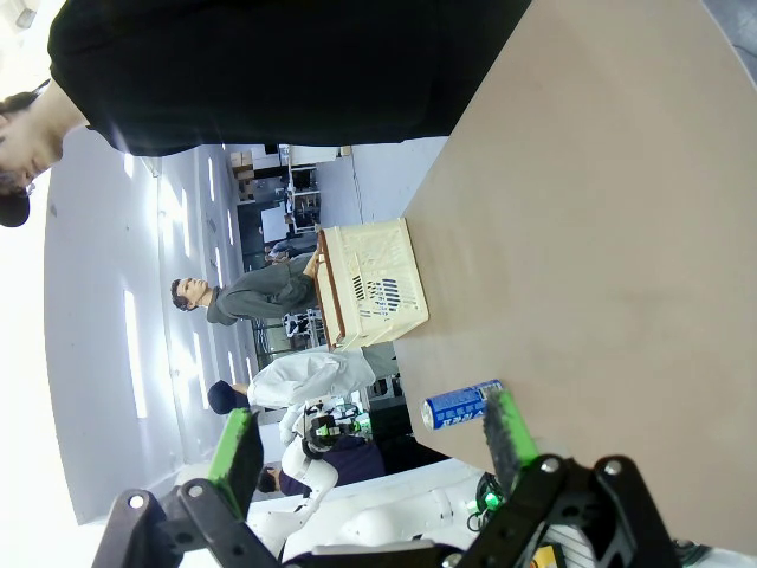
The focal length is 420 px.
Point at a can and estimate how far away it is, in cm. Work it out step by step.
Pixel: (464, 407)
Opposite edges: (458, 390), (467, 421)
Span in pixels = √((467 − 458)² + (421 − 390)²) = 32 px
Real span ≈ 5.1 cm
Depth = focal length × real span / span in pixels = 420 × 5.1 / 32 = 66.9 cm
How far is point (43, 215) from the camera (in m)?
1.952
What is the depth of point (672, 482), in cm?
30.8
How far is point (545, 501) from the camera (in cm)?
8.5
